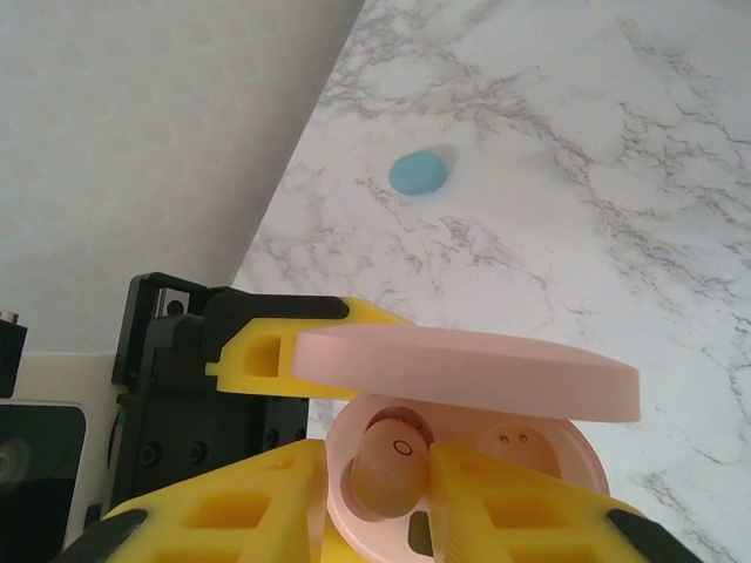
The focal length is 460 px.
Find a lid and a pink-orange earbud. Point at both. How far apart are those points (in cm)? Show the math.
Lid: at (469, 370), depth ≈ 6.1 cm
Pink-orange earbud: at (387, 463), depth ≈ 8.9 cm
Difference in the image plane ≈ 2.6 cm
Depth difference = 8.9 − 6.1 = 2.8 cm
Straight-line distance = √(difference in the image plane² + depth difference²) = √(2.6² + 2.8²) = 3.8 cm
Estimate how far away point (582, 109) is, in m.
0.41
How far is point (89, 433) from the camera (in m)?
0.12
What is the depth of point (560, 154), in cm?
40.9
